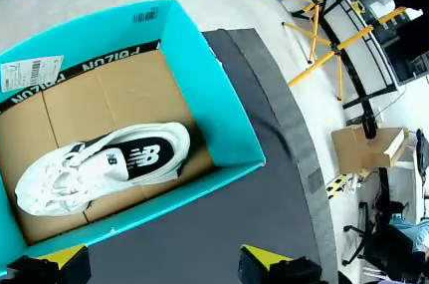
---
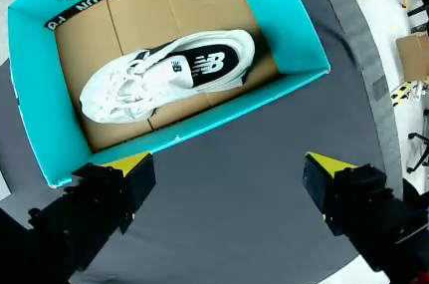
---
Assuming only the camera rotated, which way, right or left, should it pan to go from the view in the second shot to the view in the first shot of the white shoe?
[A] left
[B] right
[B] right

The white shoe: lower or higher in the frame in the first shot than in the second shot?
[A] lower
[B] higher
[A] lower

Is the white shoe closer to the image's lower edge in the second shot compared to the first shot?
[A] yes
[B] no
[B] no

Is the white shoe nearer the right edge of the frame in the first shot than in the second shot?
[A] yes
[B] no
[B] no

